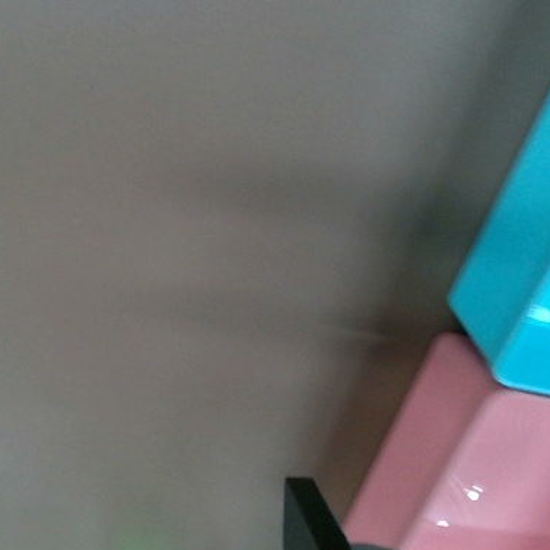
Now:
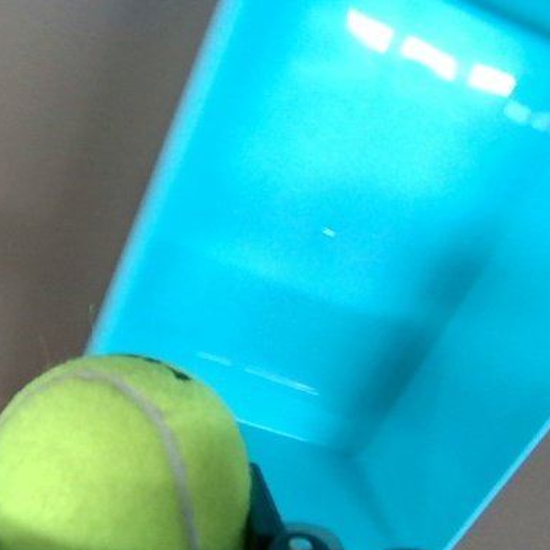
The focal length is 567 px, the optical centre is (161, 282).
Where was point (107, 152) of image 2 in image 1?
[498, 115]
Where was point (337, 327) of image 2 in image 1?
out of view
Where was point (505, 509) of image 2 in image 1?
out of view
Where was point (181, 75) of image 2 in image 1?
out of view
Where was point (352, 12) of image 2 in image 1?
out of view
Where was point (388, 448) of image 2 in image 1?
out of view
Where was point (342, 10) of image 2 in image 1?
out of view
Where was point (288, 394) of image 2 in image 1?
out of view
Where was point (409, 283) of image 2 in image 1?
out of view
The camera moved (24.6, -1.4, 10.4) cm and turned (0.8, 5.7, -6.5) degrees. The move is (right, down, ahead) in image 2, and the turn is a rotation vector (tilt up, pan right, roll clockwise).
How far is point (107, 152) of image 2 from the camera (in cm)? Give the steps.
Same point in image 1: (498, 115)
Lens distortion: small
Corrected for the turn = (498, 115) rotated by (-0.8, -5.7, 6.5) degrees = (440, 166)
Shift in x = 440 - 107 = 333 px
Pixels from centre = 440 - 161 = 279 px
Depth = (focal length * move right - pixels from centre * move ahead) / shift = (567 * 24.6 - 279 * 10.4) / 333 = (13948.2 - 2901.6) / 333 = 11046.6 / 333 = 33.2 cm
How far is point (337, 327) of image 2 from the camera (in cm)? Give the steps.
Same point in image 1: out of view, so can't triangulate
Depth by eye ≈ 37.8 cm
